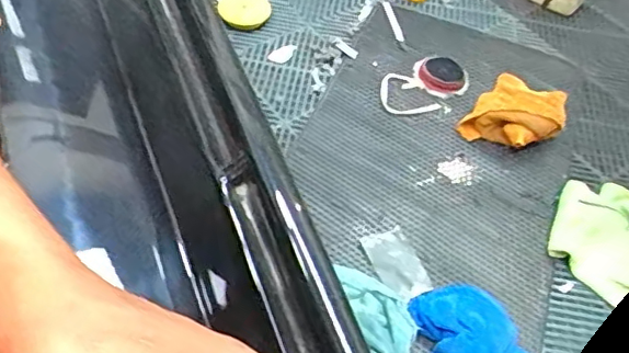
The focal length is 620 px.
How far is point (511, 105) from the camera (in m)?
1.022
